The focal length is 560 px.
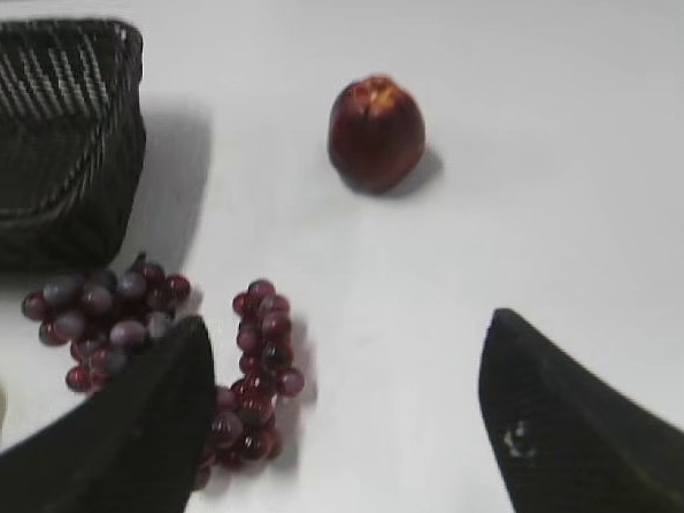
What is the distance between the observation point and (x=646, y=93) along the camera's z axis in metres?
0.424

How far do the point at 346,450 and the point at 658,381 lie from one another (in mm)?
180

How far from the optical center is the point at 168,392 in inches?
3.75

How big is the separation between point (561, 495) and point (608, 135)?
0.382 meters

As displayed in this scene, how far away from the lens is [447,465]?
1.017 feet

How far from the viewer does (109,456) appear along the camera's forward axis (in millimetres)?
73

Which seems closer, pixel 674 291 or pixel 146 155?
pixel 674 291

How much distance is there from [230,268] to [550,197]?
226 millimetres

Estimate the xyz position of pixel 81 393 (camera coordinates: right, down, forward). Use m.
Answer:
(-0.159, 0.084, 0.353)

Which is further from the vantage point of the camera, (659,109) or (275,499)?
(659,109)

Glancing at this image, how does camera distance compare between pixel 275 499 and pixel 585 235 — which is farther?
pixel 585 235

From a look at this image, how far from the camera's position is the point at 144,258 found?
39.5 centimetres

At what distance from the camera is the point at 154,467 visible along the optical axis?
0.297 feet

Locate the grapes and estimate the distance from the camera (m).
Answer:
(128, 335), 0.315 m

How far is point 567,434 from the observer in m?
0.082

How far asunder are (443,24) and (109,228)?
1.059ft

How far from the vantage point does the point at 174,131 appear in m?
0.458

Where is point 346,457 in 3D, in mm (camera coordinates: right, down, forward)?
(3, 112, 319)
